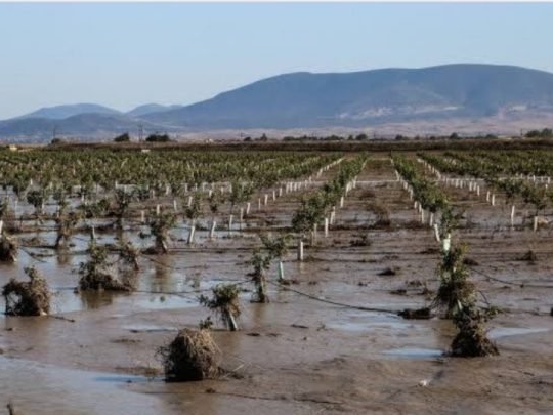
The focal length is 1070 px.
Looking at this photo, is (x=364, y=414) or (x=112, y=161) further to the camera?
(x=112, y=161)

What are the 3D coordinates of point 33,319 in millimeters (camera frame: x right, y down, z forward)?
(-3503, 1608, 15413)

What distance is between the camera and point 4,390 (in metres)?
11.1

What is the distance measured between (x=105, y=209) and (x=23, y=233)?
11.5 ft

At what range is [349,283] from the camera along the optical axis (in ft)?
63.8

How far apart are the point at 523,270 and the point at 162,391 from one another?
11.6 metres

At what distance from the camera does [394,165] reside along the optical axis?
2698 inches

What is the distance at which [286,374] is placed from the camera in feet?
39.4

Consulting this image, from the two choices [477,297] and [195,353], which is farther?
[477,297]

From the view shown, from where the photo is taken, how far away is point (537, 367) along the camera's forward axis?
40.3 ft

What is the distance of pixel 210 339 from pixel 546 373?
148 inches

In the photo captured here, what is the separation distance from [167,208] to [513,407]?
2733 cm

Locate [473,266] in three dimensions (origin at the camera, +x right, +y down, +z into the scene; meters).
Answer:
(3.89, 1.17, 21.27)

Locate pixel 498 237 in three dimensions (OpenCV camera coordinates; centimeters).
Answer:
(555, 74, 2703)

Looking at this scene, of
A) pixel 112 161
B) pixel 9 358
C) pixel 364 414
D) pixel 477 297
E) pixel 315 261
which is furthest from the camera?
pixel 112 161

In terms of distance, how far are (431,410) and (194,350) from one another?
8.52 feet

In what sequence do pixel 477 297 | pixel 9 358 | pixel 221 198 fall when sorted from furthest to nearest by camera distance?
pixel 221 198 → pixel 477 297 → pixel 9 358

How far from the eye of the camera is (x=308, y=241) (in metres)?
25.4

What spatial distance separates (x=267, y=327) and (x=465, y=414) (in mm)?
4974

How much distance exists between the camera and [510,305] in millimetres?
16776

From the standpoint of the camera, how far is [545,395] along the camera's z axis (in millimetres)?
11015

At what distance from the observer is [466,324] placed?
1287cm

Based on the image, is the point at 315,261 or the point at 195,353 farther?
the point at 315,261
